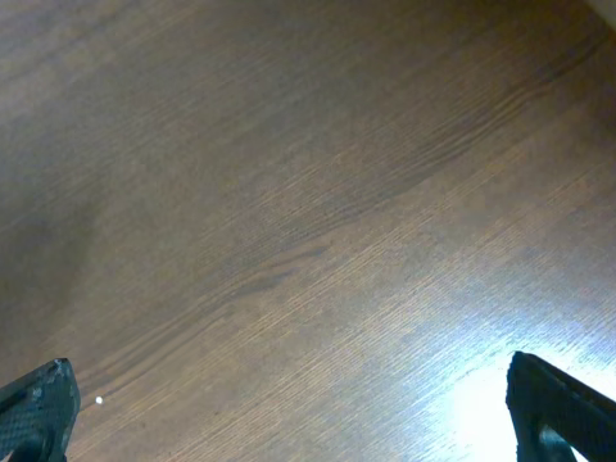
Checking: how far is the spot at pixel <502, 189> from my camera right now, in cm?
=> 39.3 cm from the camera.
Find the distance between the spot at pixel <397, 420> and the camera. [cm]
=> 34.1 cm or so.
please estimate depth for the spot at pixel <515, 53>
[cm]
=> About 42.8 cm.
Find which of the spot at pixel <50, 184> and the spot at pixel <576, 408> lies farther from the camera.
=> The spot at pixel <50, 184> sits farther back.
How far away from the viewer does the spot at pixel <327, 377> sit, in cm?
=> Approximately 34.4 cm.
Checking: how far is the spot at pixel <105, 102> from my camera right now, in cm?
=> Close to 38.8 cm.
